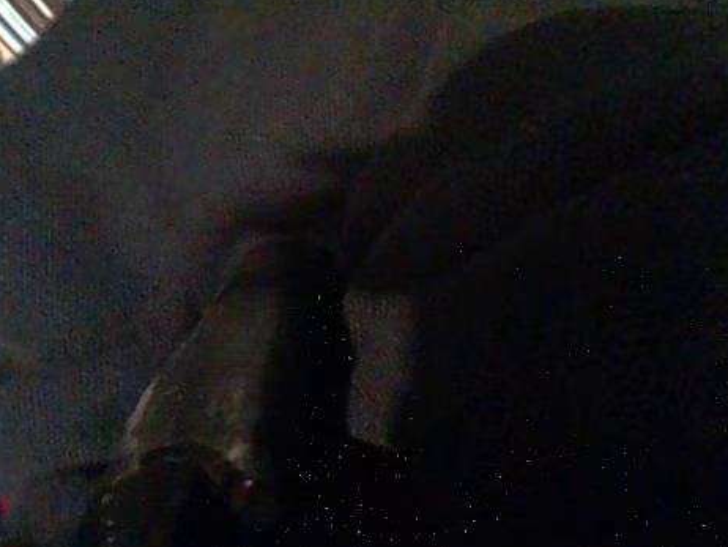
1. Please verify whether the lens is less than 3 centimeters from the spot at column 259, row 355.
No.
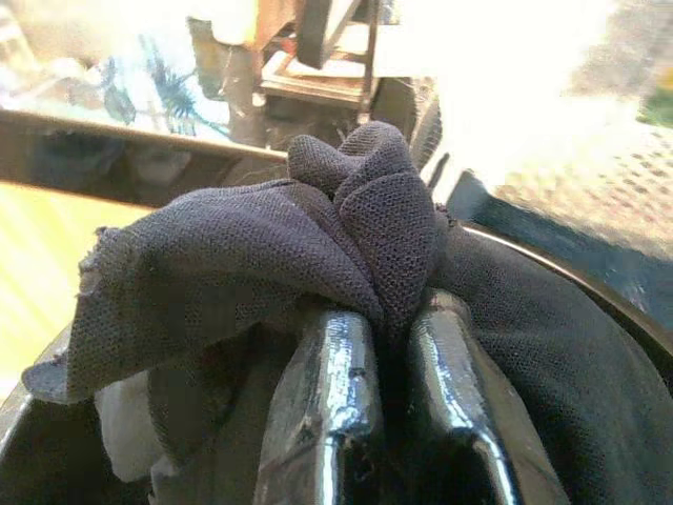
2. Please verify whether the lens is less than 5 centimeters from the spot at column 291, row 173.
No.
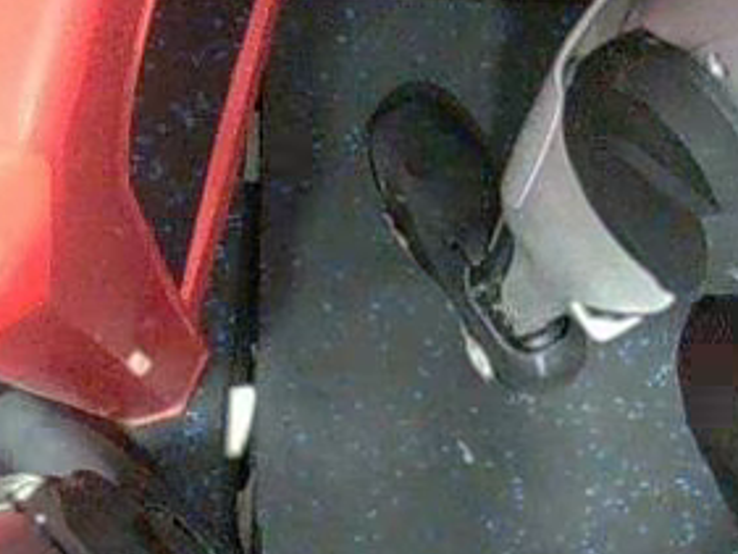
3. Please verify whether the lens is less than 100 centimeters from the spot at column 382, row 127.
Yes.
